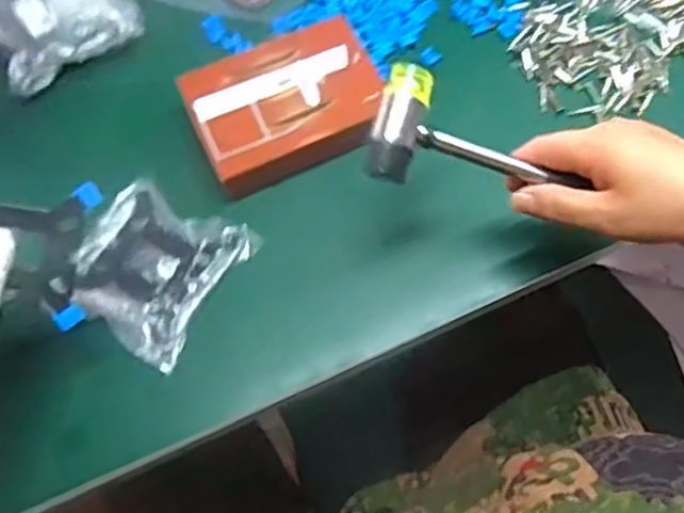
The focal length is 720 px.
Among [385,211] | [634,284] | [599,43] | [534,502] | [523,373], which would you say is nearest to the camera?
[534,502]

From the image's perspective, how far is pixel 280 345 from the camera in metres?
0.512

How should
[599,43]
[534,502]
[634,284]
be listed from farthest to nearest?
[634,284]
[599,43]
[534,502]

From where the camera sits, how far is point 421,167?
0.507 m

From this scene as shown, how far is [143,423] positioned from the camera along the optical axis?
49.1cm

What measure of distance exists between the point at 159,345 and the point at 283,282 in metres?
0.090

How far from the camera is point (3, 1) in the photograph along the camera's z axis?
0.587m

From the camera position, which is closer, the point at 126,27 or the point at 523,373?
the point at 126,27

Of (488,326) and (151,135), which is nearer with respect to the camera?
(151,135)

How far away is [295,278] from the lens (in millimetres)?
517

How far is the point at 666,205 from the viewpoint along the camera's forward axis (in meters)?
0.385

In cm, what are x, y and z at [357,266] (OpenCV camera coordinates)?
(1.3, 0.6, 51.1)

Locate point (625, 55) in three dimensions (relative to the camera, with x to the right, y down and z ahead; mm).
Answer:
(233, -165, 557)

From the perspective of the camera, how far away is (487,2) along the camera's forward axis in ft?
1.955

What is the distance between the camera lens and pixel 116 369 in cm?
49.7

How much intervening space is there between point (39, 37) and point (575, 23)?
1.408 ft

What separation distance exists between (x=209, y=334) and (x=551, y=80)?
324mm

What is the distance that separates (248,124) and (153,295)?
0.453 ft

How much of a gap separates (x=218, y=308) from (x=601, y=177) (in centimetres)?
27.1

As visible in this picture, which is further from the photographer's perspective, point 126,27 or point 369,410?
point 369,410

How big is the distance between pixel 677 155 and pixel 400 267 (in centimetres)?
20.1

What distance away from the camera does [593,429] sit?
0.594m

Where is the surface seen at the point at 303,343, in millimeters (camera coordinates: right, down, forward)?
(-24, 59, 510)
